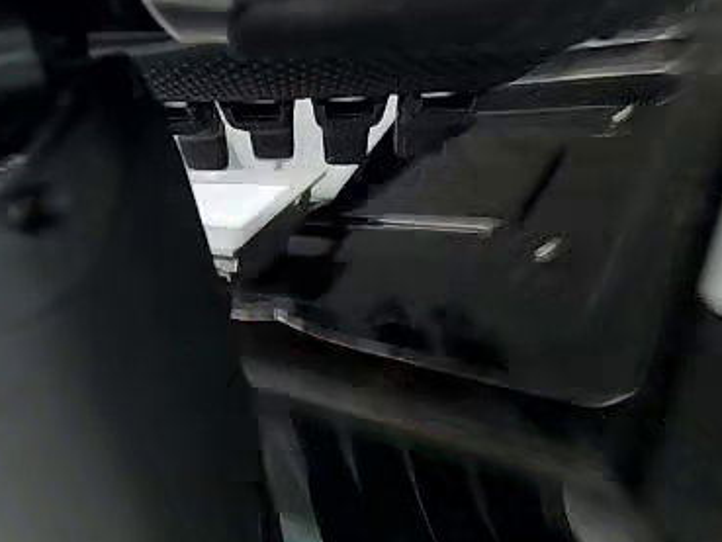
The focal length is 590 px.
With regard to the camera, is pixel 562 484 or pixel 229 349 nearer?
pixel 229 349

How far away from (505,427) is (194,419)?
97mm

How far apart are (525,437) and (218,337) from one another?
9.4cm

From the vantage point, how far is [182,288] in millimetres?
60

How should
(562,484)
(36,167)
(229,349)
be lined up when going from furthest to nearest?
(562,484)
(229,349)
(36,167)

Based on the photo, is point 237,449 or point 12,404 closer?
point 12,404

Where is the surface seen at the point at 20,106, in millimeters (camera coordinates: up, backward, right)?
(15, -50, -30)

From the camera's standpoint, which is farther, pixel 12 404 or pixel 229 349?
pixel 229 349

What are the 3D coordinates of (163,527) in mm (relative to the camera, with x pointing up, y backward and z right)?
(-28, -62, -21)

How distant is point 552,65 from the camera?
0.254m

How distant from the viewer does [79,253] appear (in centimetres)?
4.9

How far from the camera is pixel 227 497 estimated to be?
0.070 m

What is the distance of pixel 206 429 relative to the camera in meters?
0.065

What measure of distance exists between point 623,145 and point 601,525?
137 millimetres

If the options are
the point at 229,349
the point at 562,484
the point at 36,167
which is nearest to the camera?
the point at 36,167

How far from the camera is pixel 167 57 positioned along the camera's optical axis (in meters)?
0.066

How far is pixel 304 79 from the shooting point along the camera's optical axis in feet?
0.253

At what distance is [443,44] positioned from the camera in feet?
0.207

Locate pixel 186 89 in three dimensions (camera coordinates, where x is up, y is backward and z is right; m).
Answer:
(0.024, -0.077, -0.023)

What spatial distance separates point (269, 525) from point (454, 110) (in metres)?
0.074

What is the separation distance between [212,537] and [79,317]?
0.112 ft

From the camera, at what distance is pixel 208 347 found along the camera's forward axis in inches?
2.59
